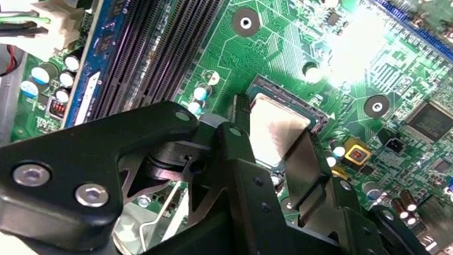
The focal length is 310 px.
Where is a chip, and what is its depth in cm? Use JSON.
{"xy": [431, 120], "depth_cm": 15.7}
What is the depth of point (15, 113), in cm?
16.5
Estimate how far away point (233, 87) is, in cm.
15.1
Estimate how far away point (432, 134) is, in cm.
16.1
